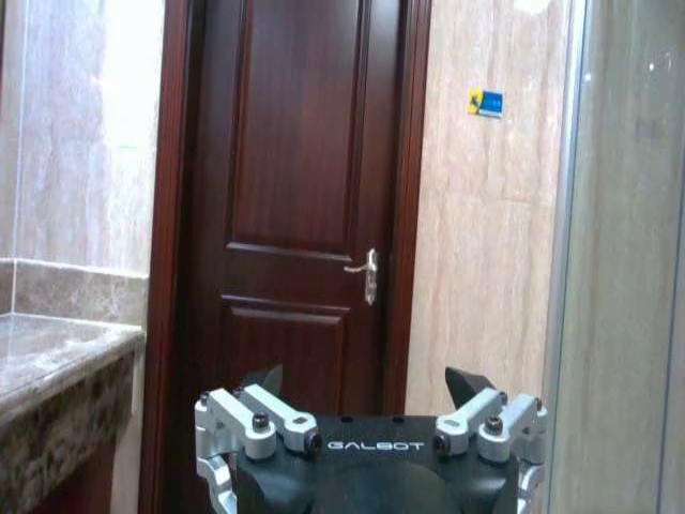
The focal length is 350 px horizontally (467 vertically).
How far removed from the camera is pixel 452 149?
3.789 ft

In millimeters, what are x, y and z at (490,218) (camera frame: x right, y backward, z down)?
(488, -1171, -105)

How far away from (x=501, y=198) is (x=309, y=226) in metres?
0.660

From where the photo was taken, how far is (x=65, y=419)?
730mm

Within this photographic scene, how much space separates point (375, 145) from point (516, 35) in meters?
0.559

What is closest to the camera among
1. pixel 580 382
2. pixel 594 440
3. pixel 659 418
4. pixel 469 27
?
pixel 659 418

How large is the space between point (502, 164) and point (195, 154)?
1.035 m

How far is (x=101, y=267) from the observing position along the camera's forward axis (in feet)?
3.349

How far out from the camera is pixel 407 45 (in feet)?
3.767

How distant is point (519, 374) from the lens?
3.870 feet

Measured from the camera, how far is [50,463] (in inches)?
27.49

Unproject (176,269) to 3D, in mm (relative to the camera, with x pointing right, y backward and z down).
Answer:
(-525, -1051, 21)

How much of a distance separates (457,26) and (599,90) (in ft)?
1.646

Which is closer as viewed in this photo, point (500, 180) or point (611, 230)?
point (611, 230)

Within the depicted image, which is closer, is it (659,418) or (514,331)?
(659,418)

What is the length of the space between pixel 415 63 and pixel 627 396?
94.4 centimetres

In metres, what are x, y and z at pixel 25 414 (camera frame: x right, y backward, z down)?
(-0.581, -0.615, 0.210)

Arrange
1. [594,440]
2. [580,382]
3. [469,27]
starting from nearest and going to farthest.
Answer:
1. [594,440]
2. [580,382]
3. [469,27]

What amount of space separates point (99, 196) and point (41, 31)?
0.391m

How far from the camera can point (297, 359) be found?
1.185 meters

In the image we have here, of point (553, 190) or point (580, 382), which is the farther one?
point (553, 190)

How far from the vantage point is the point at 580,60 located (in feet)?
3.834

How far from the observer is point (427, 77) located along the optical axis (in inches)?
45.07
